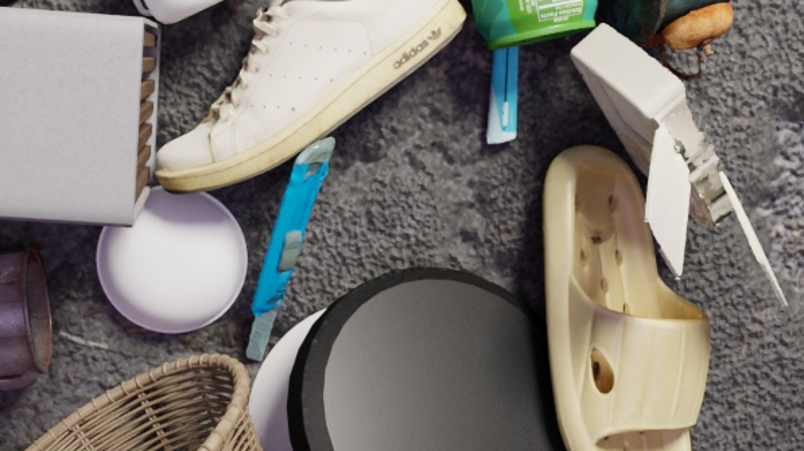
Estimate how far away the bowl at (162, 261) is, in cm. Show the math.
Opposite edges: (96, 261), (248, 261)
Real size parallel to the image plane ≈ 10.9 cm
Apparent size = 248 - 96 = 152 px
Focal length ≈ 1240 px
Depth = focal length · real size / apparent size = 1240 · 10.9 / 152 = 88.9 cm
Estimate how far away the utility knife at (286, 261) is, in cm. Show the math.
Opposite edges: (319, 139), (246, 359)
Real size parallel to the image plane ≈ 16.1 cm
Apparent size = √((319 - 246)² + (359 - 139)²) = 232 px
Depth = focal length · real size / apparent size = 1240 · 16.1 / 232 = 86.1 cm
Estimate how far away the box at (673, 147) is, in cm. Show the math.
Opposite edges: (598, 25), (785, 303)
Real size parallel to the image plane ≈ 22.0 cm
Apparent size = √((785 - 598)² + (303 - 25)²) = 335 px
Depth = focal length · real size / apparent size = 1240 · 22.0 / 335 = 81.4 cm
